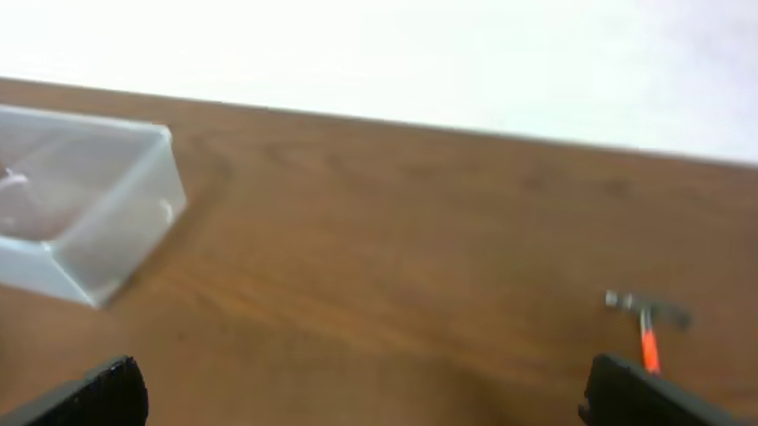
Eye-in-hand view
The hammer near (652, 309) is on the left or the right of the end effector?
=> right
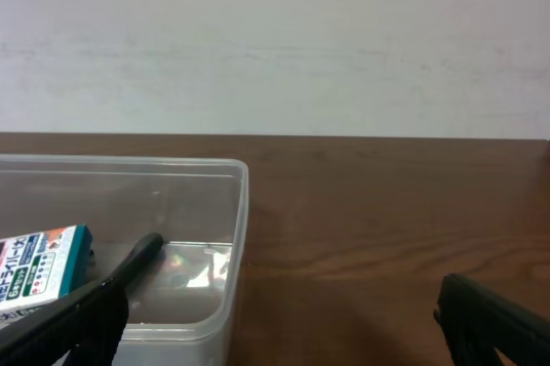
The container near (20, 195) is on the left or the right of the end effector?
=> left
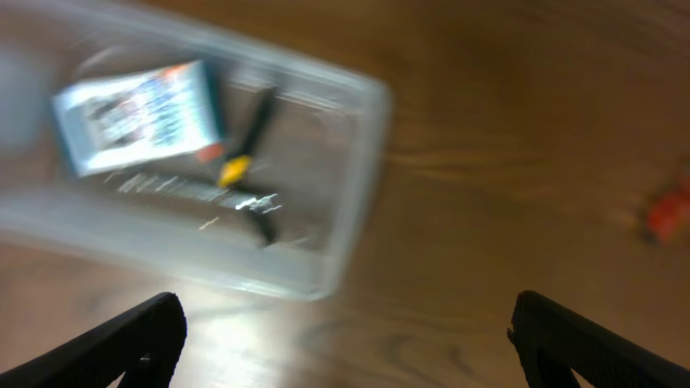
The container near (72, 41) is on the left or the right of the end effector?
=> left
